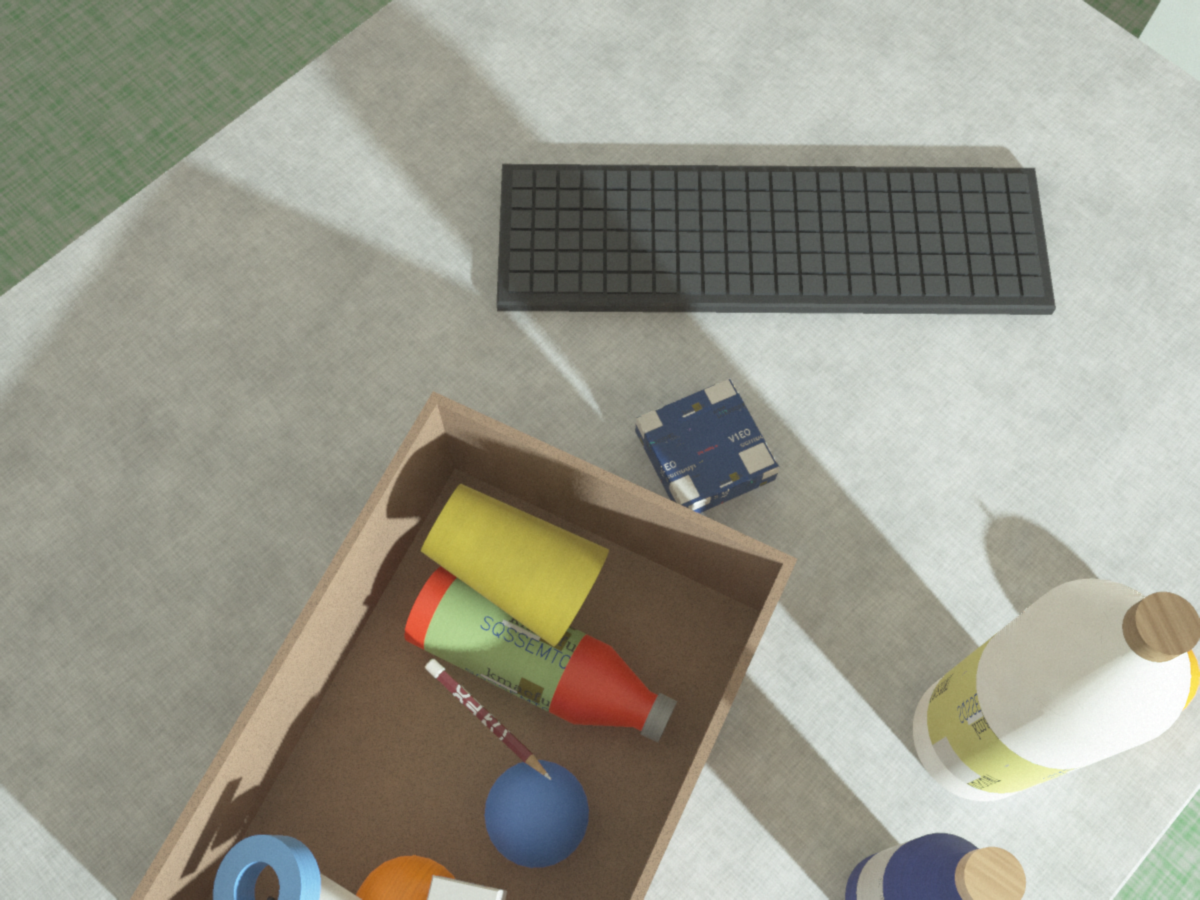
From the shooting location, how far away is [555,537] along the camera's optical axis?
0.798m

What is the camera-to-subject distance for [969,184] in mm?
1015

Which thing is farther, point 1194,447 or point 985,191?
point 985,191

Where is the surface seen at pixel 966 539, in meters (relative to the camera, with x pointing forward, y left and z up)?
(0.920, -0.267, -0.065)

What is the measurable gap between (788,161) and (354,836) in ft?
2.044

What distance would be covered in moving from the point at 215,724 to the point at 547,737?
0.750 feet

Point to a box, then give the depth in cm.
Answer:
(706,448), 91.6 cm

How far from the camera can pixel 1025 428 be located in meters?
0.954

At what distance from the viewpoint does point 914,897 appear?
679mm

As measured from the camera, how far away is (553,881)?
2.714 ft

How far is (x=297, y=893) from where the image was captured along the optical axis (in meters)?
0.716

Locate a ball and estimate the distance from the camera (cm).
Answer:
(536, 814), 77.9 cm

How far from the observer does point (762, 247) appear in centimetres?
99.2

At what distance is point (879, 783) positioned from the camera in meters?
0.855

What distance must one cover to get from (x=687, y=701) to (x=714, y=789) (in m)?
0.061

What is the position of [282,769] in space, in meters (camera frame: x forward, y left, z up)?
(0.853, 0.215, -0.216)

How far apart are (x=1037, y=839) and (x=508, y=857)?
0.353m

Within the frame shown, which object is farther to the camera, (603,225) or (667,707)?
(603,225)

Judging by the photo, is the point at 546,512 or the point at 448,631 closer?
the point at 448,631
